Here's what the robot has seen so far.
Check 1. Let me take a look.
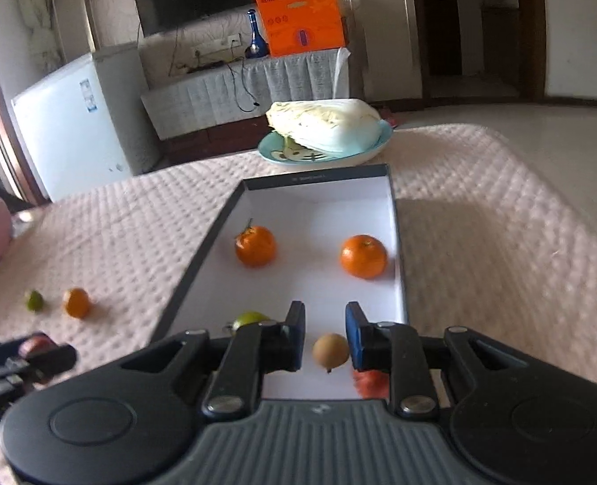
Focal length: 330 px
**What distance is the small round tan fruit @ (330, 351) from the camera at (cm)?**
17 cm

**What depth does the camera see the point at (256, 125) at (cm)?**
178 cm

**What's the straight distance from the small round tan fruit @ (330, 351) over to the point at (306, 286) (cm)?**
12 cm

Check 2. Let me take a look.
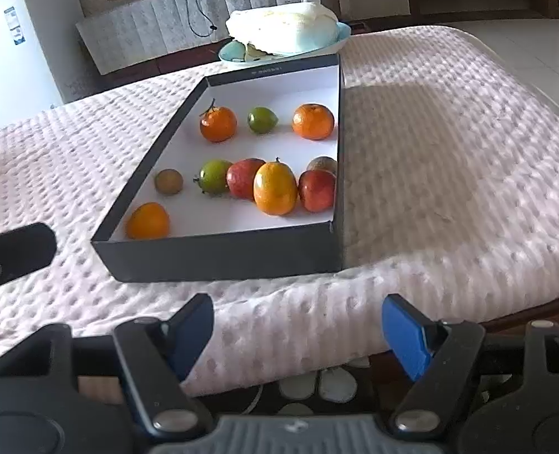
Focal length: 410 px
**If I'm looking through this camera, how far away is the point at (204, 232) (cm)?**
32 cm

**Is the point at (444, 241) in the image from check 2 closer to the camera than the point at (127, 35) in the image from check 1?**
yes

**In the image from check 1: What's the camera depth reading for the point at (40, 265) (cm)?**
42 cm

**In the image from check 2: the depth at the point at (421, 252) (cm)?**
24 cm

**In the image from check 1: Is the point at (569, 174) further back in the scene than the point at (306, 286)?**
yes

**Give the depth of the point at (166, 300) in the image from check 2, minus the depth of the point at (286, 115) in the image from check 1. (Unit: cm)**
-22 cm

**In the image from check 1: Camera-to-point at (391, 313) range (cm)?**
24 cm

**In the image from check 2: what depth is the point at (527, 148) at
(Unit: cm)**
31 cm

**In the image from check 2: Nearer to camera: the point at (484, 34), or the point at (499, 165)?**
the point at (499, 165)

